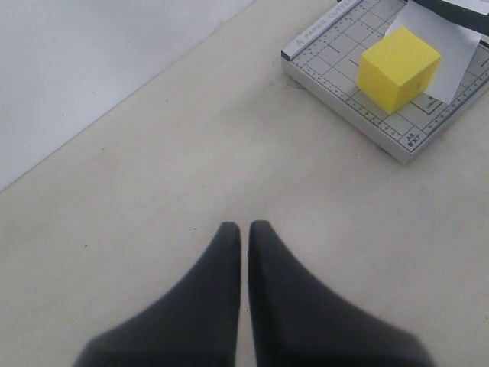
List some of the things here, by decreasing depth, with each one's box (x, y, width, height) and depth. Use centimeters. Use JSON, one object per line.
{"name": "gray paper cutter", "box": [282, 0, 207, 163], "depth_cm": 50.4}
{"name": "white paper", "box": [386, 1, 95, 103], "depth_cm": 47.4}
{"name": "yellow cube", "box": [357, 27, 85, 87], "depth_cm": 40.9}

